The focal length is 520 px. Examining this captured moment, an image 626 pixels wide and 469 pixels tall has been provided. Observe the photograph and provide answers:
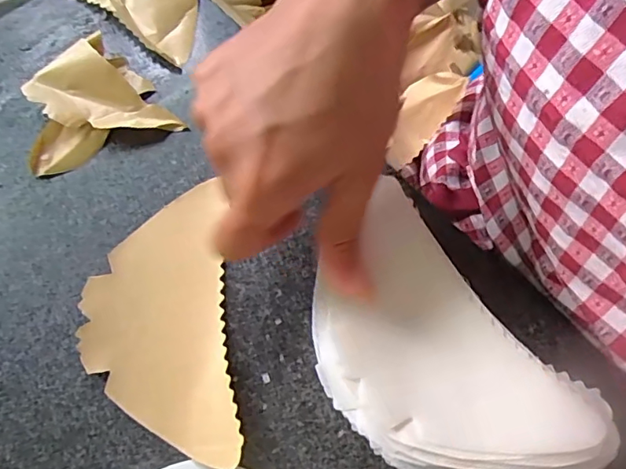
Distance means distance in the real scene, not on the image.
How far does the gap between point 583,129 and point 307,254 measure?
0.15 meters

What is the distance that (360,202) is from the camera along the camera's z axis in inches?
9.12

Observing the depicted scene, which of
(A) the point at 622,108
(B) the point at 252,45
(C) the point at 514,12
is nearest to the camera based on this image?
(A) the point at 622,108

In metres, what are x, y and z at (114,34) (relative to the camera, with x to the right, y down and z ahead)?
(-0.136, -0.137, 0.358)

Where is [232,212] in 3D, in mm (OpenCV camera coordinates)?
(-34, -9, 218)

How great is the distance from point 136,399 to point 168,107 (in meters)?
0.18

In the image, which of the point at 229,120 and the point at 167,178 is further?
the point at 167,178

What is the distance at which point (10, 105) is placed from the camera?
1.084 feet

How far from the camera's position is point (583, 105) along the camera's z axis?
179mm

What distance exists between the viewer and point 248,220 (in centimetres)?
21.9

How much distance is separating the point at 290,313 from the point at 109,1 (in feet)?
0.84

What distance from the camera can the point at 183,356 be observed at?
0.26 metres

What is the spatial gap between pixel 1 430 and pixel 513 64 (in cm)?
27.9

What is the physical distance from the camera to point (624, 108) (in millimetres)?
168

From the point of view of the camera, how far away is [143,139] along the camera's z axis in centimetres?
31.5

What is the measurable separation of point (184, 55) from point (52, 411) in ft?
0.74

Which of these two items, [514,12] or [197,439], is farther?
[197,439]

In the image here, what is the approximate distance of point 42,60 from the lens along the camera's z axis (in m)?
0.35

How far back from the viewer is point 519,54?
0.658ft

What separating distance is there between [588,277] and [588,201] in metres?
0.04

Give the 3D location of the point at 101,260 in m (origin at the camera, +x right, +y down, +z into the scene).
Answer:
(-0.115, 0.014, 0.285)

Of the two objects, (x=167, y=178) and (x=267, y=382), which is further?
(x=167, y=178)

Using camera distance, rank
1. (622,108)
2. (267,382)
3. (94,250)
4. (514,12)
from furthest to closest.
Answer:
(94,250) → (267,382) → (514,12) → (622,108)
